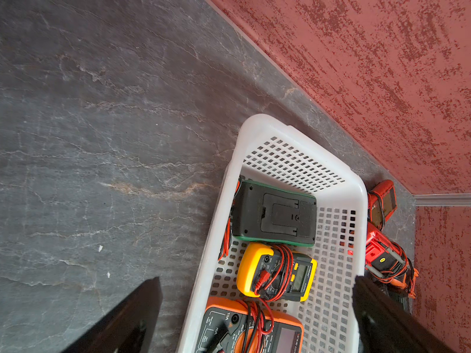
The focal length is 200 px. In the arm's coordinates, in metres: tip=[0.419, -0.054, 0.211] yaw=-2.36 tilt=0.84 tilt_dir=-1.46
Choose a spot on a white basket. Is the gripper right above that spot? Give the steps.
White basket: pixel (216, 244)
Spot straight below the gripper: (167, 238)
Error right in the picture ≈ 0.020 m
Error up in the picture ≈ 0.005 m (measured in the arm's xy plane; from this camera angle, the point appears below the landing spot)
Picture right, in the arm's axes = (cos(yaw), sin(yaw)) = (cos(-2.36), sin(-2.36)) = (-0.710, -0.704)
Picture up, in the arm's axes = (-sin(yaw), cos(yaw)) = (0.704, -0.710)
Move = error right · picture right + error up · picture up = 0.020 · (-0.710, -0.704) + 0.005 · (0.704, -0.710) = (-0.011, -0.018) m
Goal = tip + move = (0.419, -0.054) + (-0.011, -0.018) = (0.408, -0.072) m
Distance to move = √((-0.011)² + (-0.018)²) = 0.021 m
Lined up (within 0.02 m)? 0.021 ≥ 0.02, so no
